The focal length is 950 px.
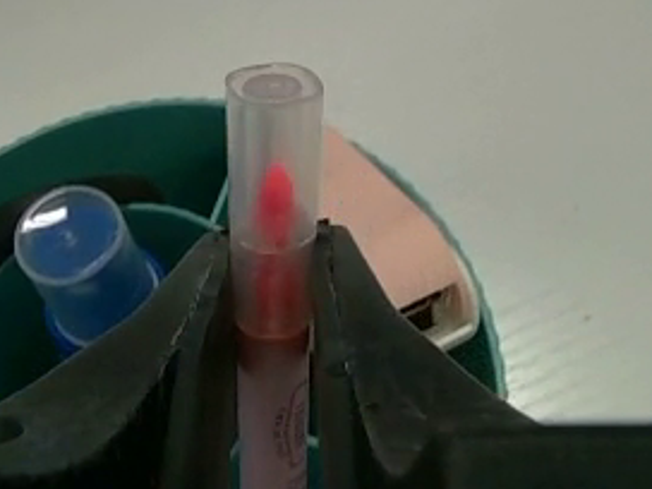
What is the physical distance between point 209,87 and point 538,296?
0.14 m

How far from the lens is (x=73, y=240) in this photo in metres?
0.14

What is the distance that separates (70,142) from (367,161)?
7.6 cm

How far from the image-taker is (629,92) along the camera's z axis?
335mm

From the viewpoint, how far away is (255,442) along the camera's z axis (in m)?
0.16

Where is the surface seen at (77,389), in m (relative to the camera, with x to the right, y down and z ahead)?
(-0.023, 0.013, 0.089)

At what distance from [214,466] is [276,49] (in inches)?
10.41

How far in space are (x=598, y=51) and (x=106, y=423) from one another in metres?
0.30

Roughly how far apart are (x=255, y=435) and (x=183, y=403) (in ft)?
0.23

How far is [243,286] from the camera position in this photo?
140 millimetres

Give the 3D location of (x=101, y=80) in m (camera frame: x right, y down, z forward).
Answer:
(-0.085, -0.062, 0.353)

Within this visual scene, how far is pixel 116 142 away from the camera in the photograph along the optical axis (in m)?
0.23

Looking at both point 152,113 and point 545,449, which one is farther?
point 152,113

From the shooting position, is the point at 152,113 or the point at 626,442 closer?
the point at 626,442

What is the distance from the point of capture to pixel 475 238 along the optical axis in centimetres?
31.3

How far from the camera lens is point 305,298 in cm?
14.2

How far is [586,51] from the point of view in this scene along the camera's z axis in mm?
344

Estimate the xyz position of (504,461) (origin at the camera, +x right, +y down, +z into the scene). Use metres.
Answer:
(0.006, 0.007, 0.034)

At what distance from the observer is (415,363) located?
94 millimetres

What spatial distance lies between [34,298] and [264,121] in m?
0.09
